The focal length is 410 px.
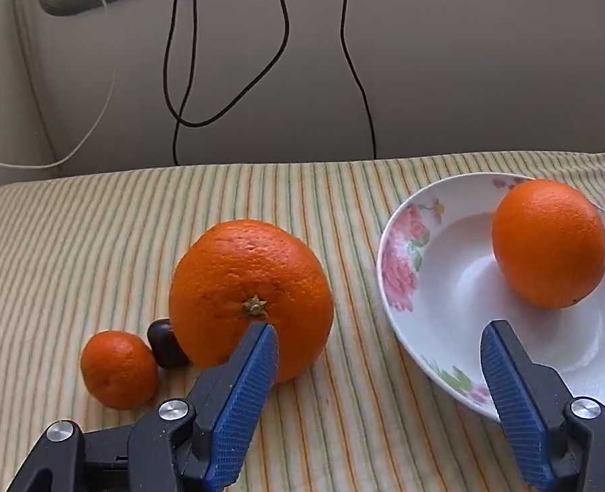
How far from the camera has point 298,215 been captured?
0.913 ft

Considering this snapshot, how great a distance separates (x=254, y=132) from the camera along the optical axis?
17.91 inches

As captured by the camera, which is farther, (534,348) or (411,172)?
(411,172)

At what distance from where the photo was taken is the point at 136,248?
0.261 metres

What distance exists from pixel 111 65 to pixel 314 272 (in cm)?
36.2

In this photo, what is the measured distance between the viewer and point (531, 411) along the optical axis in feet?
0.231

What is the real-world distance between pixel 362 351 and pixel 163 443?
0.145 metres

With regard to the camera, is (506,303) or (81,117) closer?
(506,303)

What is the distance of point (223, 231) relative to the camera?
173mm

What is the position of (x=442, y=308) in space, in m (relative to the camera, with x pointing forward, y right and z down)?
(0.206, 0.073, 0.034)

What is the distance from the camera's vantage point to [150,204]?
0.290m

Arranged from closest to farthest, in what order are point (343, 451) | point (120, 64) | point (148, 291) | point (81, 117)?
1. point (343, 451)
2. point (148, 291)
3. point (120, 64)
4. point (81, 117)

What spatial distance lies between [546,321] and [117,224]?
0.941 ft

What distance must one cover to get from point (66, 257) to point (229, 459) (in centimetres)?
23.4

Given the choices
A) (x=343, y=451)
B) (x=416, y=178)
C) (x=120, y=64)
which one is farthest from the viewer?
(x=120, y=64)

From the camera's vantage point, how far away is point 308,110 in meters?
0.441

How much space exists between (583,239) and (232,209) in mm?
218

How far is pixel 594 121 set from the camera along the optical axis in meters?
0.456

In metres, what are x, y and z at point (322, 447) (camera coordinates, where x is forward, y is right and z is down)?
(0.171, 0.006, 0.091)

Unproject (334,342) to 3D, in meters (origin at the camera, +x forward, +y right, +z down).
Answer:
(0.210, 0.016, 0.050)

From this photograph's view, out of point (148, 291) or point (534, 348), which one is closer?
point (534, 348)

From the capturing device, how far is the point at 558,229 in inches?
6.84

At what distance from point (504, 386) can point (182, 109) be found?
1.250 ft
